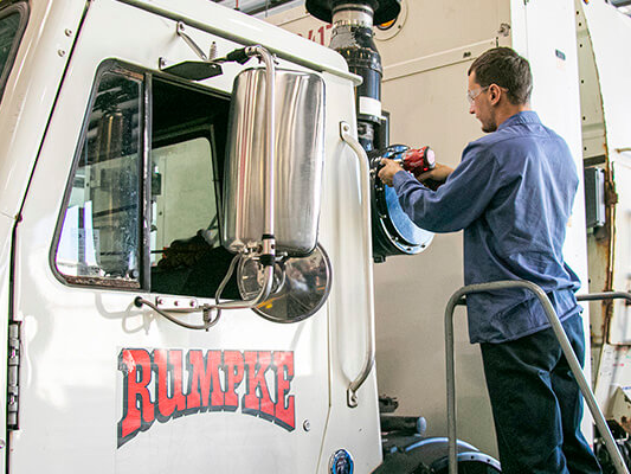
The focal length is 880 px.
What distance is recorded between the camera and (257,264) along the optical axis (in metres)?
2.17

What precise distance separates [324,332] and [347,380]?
158 millimetres

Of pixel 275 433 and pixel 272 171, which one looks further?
pixel 275 433

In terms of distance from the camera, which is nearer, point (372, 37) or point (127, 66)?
point (127, 66)

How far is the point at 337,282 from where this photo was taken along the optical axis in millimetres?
2470

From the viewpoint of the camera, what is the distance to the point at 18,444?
1.75 meters

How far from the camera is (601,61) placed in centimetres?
389

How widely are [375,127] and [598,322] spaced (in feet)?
4.70

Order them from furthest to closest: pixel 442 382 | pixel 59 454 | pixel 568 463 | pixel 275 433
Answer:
pixel 442 382 → pixel 568 463 → pixel 275 433 → pixel 59 454

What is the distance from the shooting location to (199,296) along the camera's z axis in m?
2.22

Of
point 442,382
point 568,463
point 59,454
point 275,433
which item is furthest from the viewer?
point 442,382

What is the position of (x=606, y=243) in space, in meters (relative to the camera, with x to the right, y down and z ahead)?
(1.23, 0.03, 3.70)

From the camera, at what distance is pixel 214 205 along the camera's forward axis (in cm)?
237

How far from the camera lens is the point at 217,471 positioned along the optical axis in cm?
210

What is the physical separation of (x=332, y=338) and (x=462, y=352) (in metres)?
0.97

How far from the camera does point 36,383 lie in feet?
5.91

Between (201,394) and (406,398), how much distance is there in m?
1.37

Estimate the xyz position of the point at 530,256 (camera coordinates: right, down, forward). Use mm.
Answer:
(640, 58, 2603)

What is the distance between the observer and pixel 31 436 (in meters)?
1.78

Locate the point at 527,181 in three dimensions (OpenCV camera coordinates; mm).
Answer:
(633, -164, 2617)

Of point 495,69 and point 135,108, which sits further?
point 495,69

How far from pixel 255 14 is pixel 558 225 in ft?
19.7

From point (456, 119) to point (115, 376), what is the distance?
190 centimetres
